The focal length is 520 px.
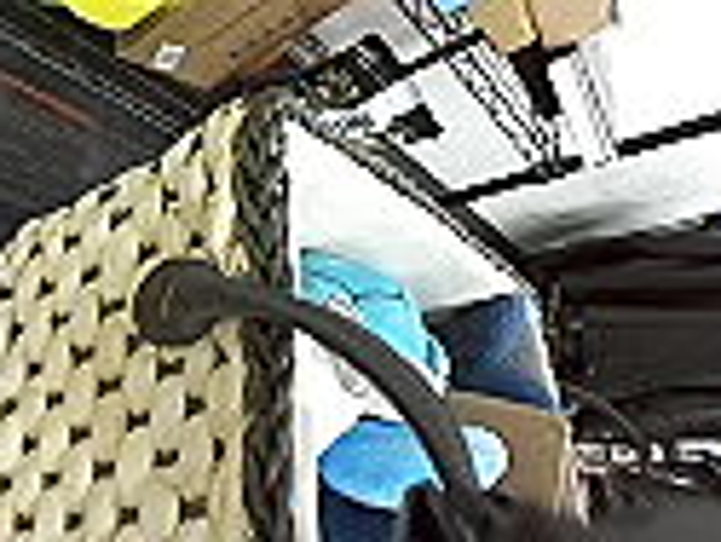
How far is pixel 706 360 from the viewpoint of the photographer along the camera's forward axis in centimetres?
127.2

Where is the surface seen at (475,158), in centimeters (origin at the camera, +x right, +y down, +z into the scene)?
(33.6, -32.8, 152.6)

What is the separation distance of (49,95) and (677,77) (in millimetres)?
1246

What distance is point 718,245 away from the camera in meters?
1.40

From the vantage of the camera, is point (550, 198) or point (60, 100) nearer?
point (60, 100)

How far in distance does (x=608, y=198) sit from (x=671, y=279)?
1.181 ft

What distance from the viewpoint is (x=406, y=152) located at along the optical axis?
1516 millimetres

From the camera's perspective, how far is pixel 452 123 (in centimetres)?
138.9

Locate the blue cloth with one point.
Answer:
(372, 325)

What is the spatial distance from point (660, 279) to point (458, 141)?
670 mm

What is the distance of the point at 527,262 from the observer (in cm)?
216.4

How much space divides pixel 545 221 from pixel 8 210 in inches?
63.18

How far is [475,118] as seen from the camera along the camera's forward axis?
4.483 feet

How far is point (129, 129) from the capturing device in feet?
2.94

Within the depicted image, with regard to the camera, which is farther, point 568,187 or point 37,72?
point 568,187

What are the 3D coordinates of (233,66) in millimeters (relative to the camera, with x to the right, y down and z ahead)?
(-172, -278, 706)

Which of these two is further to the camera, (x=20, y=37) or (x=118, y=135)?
(x=118, y=135)

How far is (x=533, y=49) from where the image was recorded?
686mm
